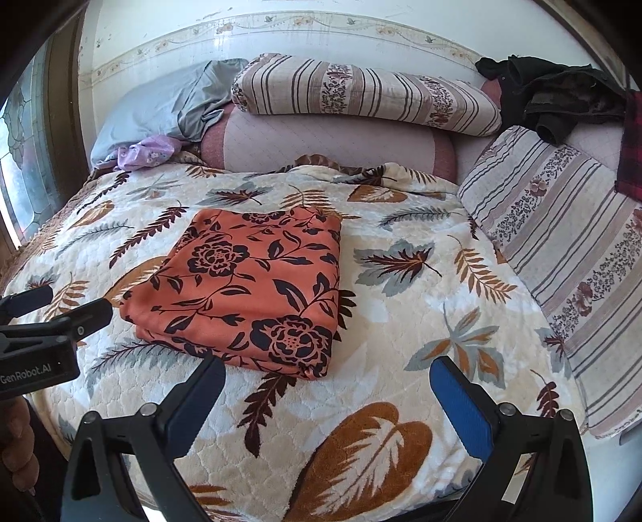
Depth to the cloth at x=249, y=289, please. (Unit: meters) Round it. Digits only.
0.26
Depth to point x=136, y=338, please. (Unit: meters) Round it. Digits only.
0.23
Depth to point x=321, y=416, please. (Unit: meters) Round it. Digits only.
0.21
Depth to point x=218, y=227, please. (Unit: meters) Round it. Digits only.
0.35
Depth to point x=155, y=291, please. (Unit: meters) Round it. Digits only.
0.22
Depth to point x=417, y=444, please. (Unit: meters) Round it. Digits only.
0.20
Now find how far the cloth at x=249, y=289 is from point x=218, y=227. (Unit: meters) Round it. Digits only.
0.15
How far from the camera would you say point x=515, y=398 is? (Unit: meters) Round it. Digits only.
0.22
